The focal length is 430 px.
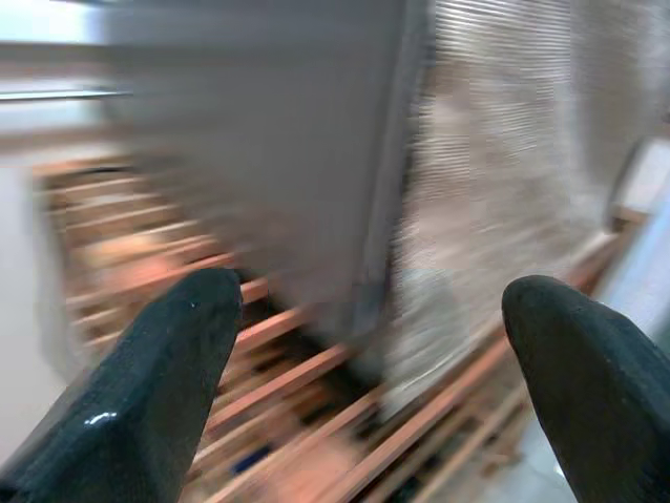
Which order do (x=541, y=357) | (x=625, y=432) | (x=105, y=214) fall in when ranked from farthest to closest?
(x=105, y=214), (x=541, y=357), (x=625, y=432)

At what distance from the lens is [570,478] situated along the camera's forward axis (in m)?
0.077

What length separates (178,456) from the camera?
7.0cm

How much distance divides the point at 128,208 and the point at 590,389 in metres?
0.455

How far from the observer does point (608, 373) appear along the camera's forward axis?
0.210 feet

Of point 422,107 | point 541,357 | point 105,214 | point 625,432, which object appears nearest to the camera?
point 625,432

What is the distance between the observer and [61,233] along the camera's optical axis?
41.0 centimetres

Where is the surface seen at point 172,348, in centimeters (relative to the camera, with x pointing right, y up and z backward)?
(-2.5, -1.5, -6.6)

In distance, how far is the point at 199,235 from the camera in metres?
0.406

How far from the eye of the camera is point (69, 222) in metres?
0.404

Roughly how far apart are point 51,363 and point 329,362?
1.778 feet

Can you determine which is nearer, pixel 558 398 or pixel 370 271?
pixel 558 398

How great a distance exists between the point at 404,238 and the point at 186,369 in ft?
0.470

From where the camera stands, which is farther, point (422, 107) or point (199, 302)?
point (422, 107)

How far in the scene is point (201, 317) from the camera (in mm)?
76

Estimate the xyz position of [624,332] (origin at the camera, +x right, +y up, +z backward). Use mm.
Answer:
(48, -13, -70)

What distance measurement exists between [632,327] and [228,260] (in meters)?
0.338

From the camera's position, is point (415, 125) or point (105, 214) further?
point (105, 214)

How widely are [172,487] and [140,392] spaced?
2.3cm

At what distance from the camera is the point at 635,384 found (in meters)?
0.060

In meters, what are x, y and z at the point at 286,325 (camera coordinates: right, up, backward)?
(-0.031, -0.046, -0.271)

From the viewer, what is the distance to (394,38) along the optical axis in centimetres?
16.4
